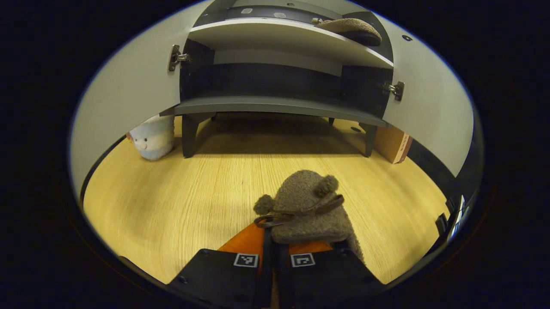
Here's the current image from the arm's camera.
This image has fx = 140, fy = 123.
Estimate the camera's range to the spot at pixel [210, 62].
32.1 centimeters.
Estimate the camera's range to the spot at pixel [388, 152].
32.9 centimeters.
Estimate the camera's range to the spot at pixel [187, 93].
23.2 centimeters.
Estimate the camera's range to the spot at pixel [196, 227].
13.8 centimeters.
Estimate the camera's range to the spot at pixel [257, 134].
36.6 centimeters.
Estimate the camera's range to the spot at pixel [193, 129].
24.1 centimeters.
